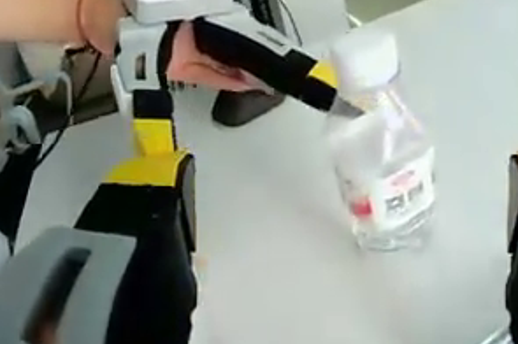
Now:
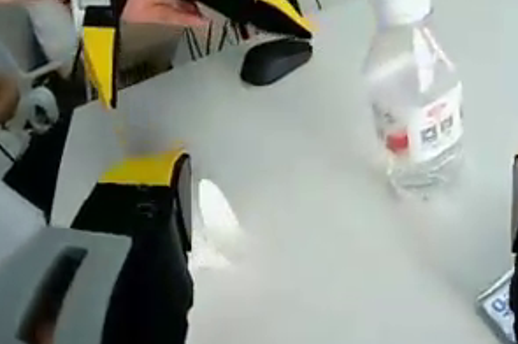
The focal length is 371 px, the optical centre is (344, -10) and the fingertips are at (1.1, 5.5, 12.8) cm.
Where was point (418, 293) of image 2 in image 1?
out of view
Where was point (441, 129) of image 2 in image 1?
[409, 197]
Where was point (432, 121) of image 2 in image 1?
[398, 190]
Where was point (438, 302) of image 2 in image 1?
out of view
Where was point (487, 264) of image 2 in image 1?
[455, 336]
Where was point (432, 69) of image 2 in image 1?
[398, 135]
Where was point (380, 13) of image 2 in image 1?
[339, 72]
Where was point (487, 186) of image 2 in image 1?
[461, 250]
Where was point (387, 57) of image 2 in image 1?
[351, 115]
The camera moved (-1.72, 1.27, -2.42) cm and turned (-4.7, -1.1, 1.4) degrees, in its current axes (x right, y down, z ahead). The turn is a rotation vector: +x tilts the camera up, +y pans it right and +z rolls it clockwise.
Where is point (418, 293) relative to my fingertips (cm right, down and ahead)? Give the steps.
Same point in image 1: out of view, so can't triangulate
Depth: about 17.4 cm
Right of the camera: about 4.8 cm
Down from the camera: about 19.4 cm
Offset = (right, down, depth) - fingertips = (4.8, 19.4, 17.4) - (1.1, 5.5, 12.8) = (3.7, 13.9, 4.6) cm
If I closed now, would that point be between the fingertips? no
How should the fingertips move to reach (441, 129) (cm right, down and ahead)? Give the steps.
Same point in image 1: (409, 197)
Lens distortion: too large to triangulate
Depth: about 20.7 cm
Right of the camera: about 5.9 cm
Down from the camera: about 8.3 cm
Offset = (right, down, depth) - fingertips = (5.9, 8.3, 20.7) - (1.1, 5.5, 12.8) = (4.8, 2.8, 7.9) cm
If I closed now, would that point be between the fingertips? no
